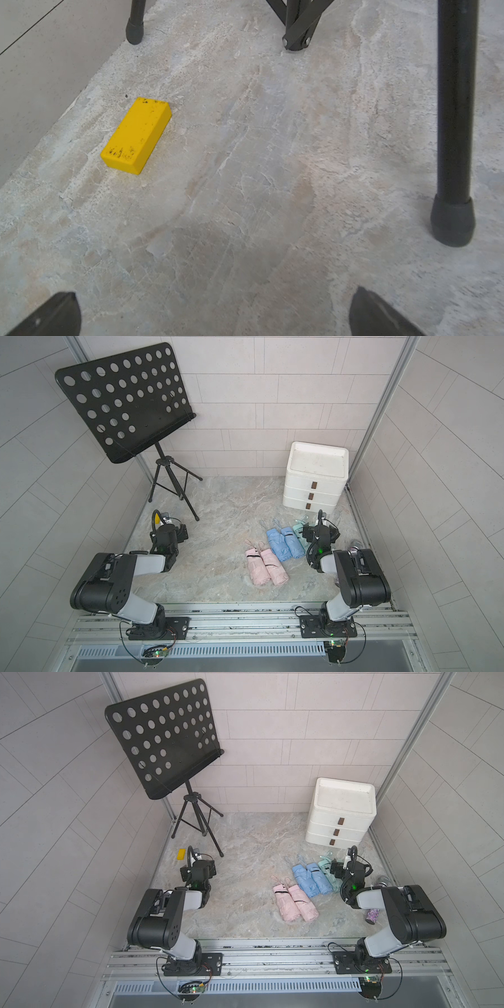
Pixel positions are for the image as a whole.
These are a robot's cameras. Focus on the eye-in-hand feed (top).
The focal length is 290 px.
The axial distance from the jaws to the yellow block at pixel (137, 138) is 138 millimetres.
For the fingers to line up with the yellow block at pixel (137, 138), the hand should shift 60 millimetres left.
